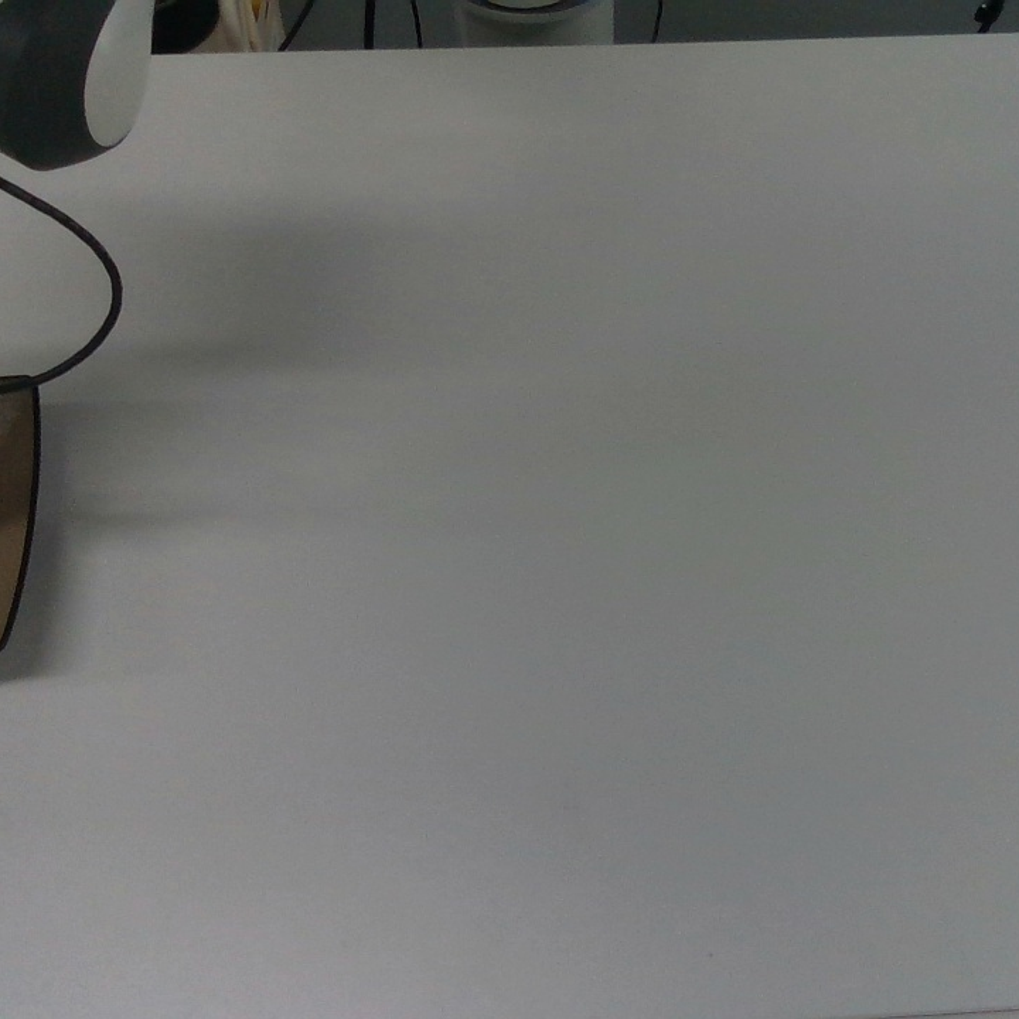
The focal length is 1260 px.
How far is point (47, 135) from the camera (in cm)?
59.5
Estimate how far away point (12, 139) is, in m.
0.594
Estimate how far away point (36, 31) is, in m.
0.571
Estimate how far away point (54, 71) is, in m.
0.577
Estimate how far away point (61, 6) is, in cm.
57.2
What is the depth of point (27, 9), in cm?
57.0
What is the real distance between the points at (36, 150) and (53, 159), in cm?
1.2
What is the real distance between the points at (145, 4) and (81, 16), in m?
0.045
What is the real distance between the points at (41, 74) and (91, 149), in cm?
4.8
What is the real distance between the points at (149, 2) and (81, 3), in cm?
4.9
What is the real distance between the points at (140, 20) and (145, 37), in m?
0.009
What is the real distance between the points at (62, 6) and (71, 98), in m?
0.040
